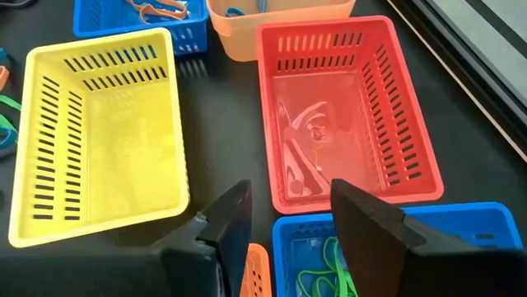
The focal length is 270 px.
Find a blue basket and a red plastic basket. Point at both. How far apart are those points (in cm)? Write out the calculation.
Blue basket: at (109, 19), depth ≈ 26.5 cm
Red plastic basket: at (347, 133), depth ≈ 24.7 cm
Difference in the image plane ≈ 25.8 cm
Depth difference = 26.5 − 24.7 = 1.8 cm
Distance = √(difference in the image plane² + depth difference²) = √(25.8² + 1.8²) = 25.9 cm
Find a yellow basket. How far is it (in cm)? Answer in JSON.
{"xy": [101, 181], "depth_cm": 23.1}
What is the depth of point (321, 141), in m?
0.245
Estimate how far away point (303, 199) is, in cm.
22.6
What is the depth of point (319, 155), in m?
0.240
